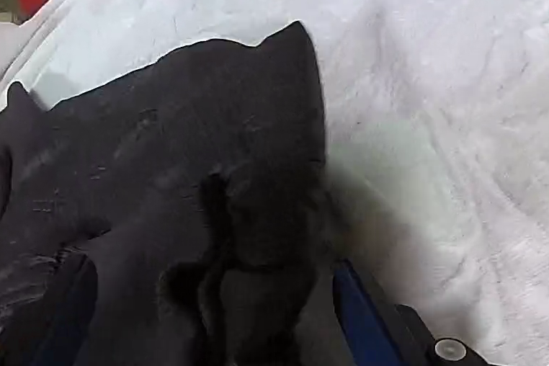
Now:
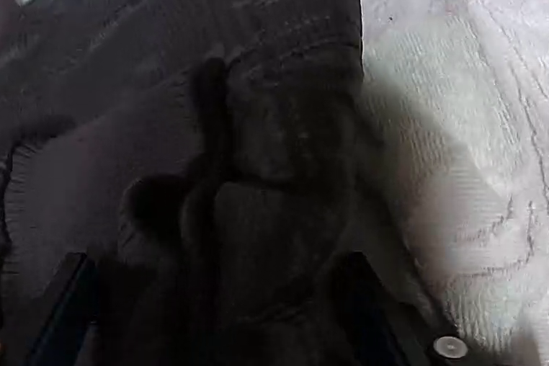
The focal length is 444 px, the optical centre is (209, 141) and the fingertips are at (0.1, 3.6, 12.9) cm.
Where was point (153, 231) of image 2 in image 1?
[182, 305]
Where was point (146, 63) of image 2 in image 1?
[166, 173]
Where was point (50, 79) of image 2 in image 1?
[81, 184]
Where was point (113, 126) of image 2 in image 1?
[144, 226]
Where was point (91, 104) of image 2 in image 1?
[122, 208]
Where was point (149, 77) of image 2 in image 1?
[169, 186]
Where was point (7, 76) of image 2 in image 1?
[40, 179]
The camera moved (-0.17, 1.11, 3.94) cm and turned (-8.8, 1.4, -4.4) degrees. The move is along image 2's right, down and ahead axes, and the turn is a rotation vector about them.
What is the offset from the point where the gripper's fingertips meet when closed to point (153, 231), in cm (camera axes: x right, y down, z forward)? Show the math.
Same point in image 1: (182, 305)
Lens distortion: too large to triangulate
Estimated depth ~ 11.2 cm
Right of the camera = (x - centre x) * depth / focal length = (153 - 209) * 11.2 / 444 = -1.4 cm
Down from the camera = (y - centre y) * depth / focal length = (231 - 141) * 11.2 / 444 = 2.3 cm
Offset = (right, down, depth) - fingertips = (-1.4, 2.3, 11.2) - (0.1, 3.6, 12.9) = (-1.5, -1.3, -1.7) cm
Is that point where the fingertips would close? maybe
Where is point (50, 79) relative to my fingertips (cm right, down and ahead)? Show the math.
Same point in image 1: (81, 184)
Lens distortion: too large to triangulate
Estimated depth ~ 19.9 cm
Right of the camera ~ -7.5 cm
Down from the camera ~ -3.0 cm
Offset = (right, down, depth) - fingertips = (-7.5, -3.0, 19.9) - (0.1, 3.6, 12.9) = (-7.6, -6.6, 7.0) cm
Is that point where the fingertips would close? no
